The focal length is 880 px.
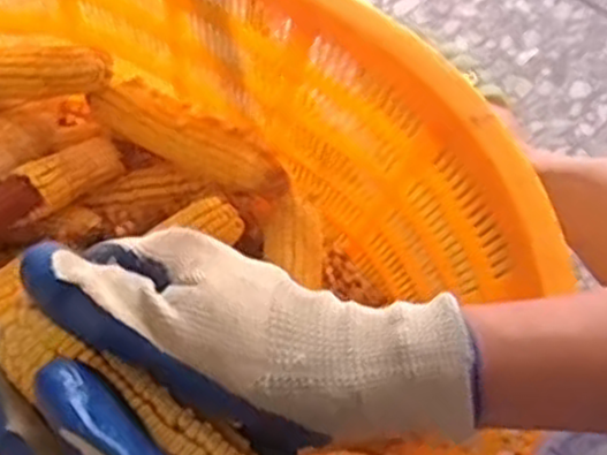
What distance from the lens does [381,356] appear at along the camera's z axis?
0.974ft

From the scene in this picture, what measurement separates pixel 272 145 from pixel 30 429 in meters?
0.439

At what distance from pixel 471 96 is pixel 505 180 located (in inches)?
2.09

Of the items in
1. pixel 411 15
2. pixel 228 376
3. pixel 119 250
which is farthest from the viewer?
pixel 411 15

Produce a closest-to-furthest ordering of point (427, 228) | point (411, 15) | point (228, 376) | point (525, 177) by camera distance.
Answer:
point (228, 376), point (525, 177), point (427, 228), point (411, 15)

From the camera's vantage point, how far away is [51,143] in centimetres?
76.5

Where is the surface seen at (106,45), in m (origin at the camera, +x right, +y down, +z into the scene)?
(-0.161, -0.149, 0.719)

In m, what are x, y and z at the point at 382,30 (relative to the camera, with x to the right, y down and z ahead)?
(0.048, -0.118, 0.522)

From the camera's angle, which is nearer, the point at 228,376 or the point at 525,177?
the point at 228,376

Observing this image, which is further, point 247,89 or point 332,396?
point 247,89

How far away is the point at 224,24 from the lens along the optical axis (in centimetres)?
60.6

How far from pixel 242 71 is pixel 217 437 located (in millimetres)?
388

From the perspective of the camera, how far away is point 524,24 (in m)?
0.892

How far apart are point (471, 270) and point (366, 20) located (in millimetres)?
177

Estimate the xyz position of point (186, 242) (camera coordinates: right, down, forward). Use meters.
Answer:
(-0.042, 0.005, 0.316)

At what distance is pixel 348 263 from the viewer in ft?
2.558

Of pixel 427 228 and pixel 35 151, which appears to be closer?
pixel 427 228

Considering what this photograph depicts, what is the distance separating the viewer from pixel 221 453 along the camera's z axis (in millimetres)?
310

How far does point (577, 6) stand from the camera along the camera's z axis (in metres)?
0.902

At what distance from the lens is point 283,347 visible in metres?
0.293

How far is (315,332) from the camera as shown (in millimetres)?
299

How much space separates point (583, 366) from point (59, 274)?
18.0 cm

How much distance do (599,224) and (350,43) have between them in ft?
0.634
